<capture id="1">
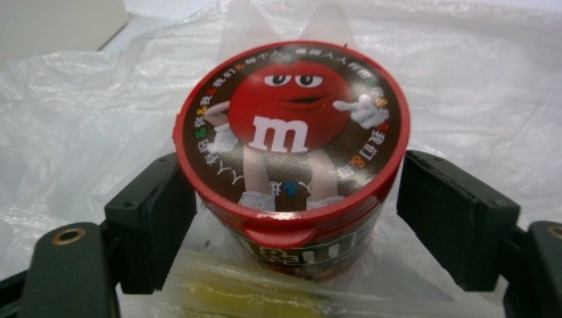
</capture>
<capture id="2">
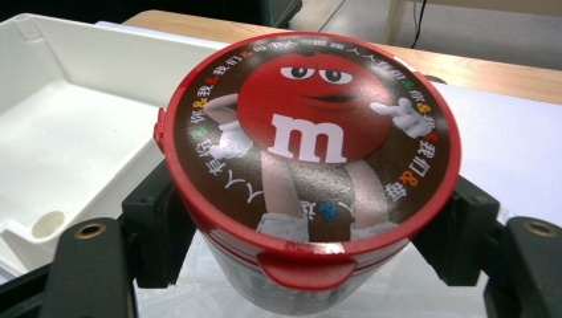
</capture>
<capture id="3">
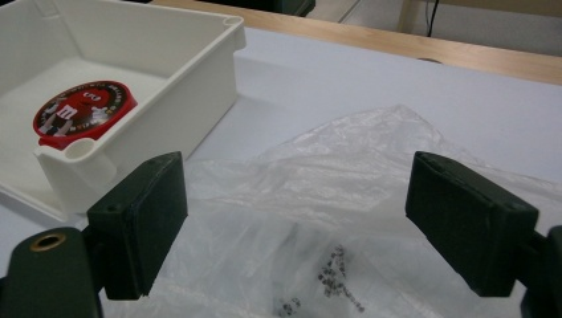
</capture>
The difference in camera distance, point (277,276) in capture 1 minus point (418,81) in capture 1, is -9 centimeters.
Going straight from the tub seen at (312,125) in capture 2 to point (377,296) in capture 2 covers 16 centimeters.
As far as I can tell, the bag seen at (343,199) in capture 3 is 21 centimeters from the camera.
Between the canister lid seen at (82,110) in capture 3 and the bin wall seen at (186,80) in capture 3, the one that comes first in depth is the canister lid.
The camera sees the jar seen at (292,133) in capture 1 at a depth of 6 centimeters.
